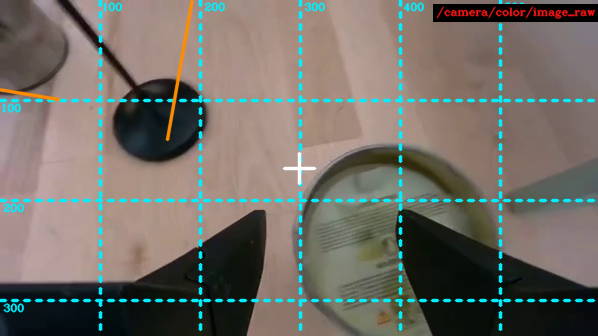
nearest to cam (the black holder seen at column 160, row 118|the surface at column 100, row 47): The surface at column 100, row 47.
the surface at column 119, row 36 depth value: 11 inches.
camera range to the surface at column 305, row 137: 9 inches.
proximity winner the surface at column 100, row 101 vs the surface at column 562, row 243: The surface at column 562, row 243.
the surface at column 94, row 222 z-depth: 8 inches.
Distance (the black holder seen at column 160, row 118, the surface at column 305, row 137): 4 inches.
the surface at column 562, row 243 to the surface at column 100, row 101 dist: 14 inches.
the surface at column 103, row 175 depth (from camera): 9 inches.
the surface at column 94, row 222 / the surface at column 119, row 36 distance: 7 inches.
